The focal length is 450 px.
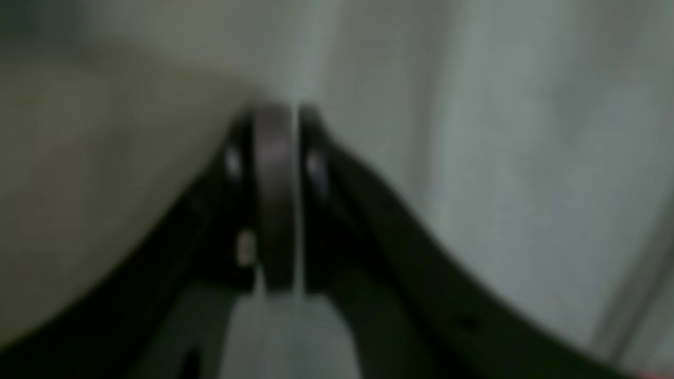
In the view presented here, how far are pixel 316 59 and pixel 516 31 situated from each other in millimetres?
55

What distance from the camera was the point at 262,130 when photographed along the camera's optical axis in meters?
0.09

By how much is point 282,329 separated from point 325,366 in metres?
0.02

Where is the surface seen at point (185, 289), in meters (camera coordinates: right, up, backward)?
(-0.022, -0.015, -0.065)

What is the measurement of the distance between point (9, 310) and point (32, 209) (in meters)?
0.03

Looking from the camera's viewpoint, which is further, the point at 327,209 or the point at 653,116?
the point at 653,116

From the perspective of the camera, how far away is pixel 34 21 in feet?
0.33

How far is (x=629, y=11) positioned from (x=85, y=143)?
0.496 feet

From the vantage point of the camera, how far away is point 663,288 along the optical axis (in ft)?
0.50

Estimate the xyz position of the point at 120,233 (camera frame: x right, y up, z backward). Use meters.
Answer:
(-0.060, -0.012, -0.119)

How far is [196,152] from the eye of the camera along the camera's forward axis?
117mm

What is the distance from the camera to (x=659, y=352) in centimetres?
15.8

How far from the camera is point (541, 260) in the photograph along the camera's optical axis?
0.469 ft

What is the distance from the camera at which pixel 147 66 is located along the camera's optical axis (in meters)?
0.11

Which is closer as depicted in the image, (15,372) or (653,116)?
(15,372)

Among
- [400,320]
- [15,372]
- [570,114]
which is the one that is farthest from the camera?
[570,114]

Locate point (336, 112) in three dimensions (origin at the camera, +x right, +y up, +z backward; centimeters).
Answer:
(-0.1, 2.1, -12.1)

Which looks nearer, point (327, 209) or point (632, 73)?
point (327, 209)

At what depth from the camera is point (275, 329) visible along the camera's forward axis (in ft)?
0.44

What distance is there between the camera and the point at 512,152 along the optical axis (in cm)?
13.2

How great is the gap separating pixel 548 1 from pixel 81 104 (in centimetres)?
12.6

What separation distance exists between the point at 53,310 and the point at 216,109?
0.07 metres

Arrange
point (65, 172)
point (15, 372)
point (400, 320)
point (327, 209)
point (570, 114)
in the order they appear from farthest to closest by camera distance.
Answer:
point (570, 114), point (65, 172), point (327, 209), point (400, 320), point (15, 372)
